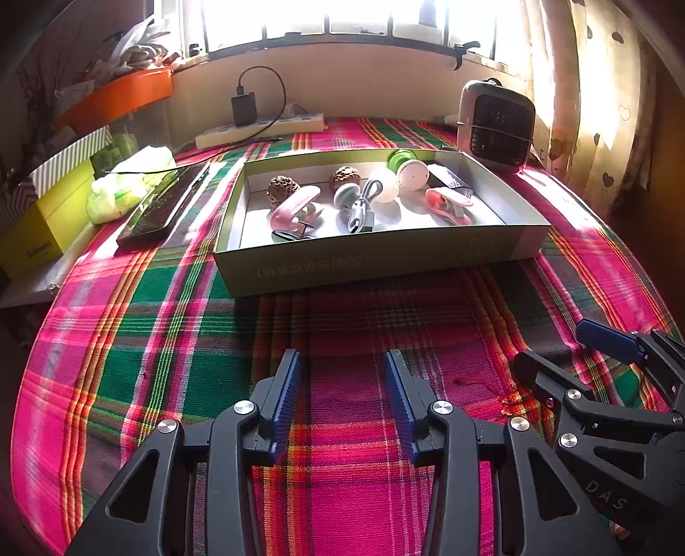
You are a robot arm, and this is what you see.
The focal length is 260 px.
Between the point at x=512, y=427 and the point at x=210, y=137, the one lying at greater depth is the point at x=210, y=137.
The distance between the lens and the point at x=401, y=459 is 9 cm.
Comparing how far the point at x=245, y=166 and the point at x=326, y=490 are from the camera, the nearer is the point at x=326, y=490.
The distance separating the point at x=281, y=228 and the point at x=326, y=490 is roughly 16 cm.
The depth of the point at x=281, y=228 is 18 cm.
